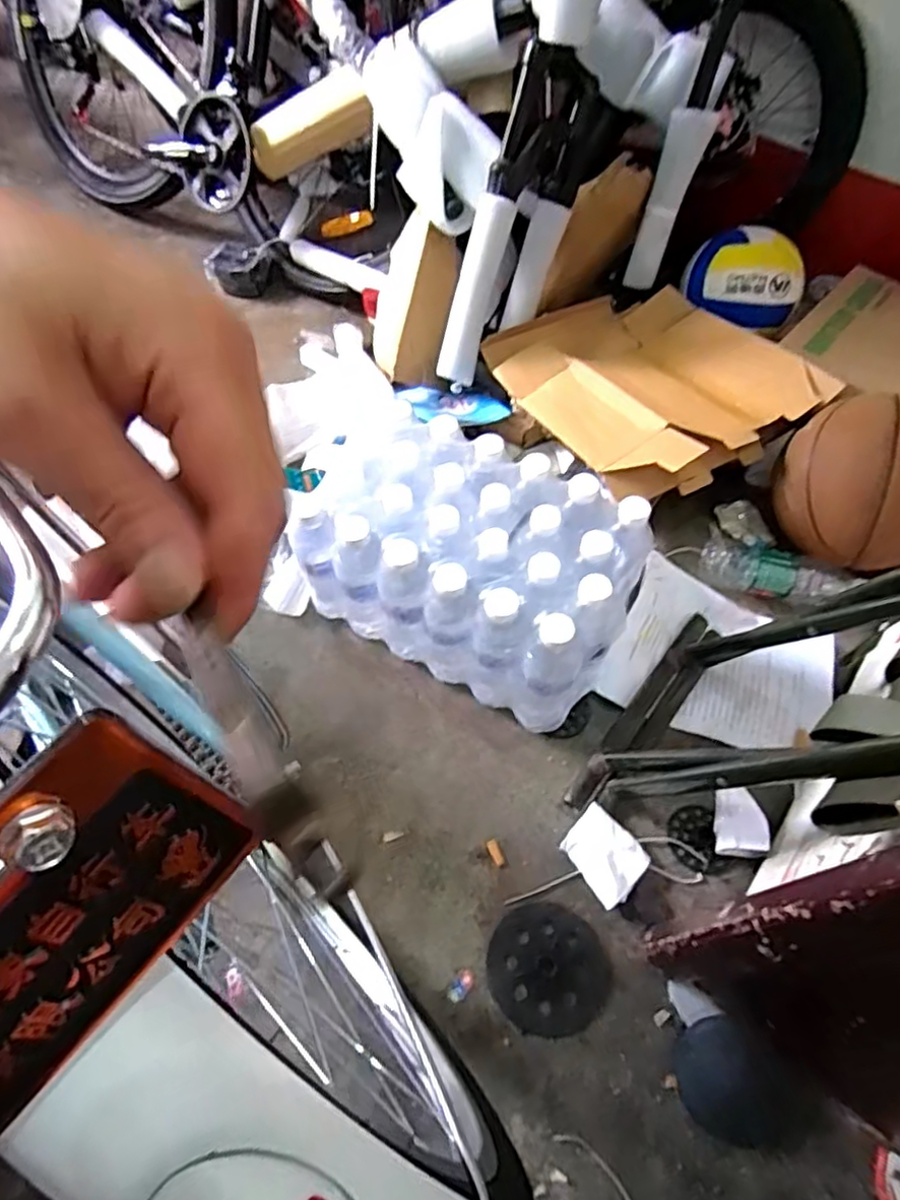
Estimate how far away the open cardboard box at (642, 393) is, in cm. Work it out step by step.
Endpoints: (501, 386), (845, 386)
Physical size: about 51.5 cm
Size in pixels = 845 - 501 = 344 px
Focal length: about 660 px
Depth = focal length * physical size / size in pixels = 660 * 51.5 / 344 = 98.8 cm
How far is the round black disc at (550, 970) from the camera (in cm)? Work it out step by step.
Endpoints: (547, 900), (547, 1038)
Physical size: about 14.3 cm
Size in pixels = 1038 - 900 = 138 px
Depth = focal length * physical size / size in pixels = 660 * 14.3 / 138 = 68.4 cm
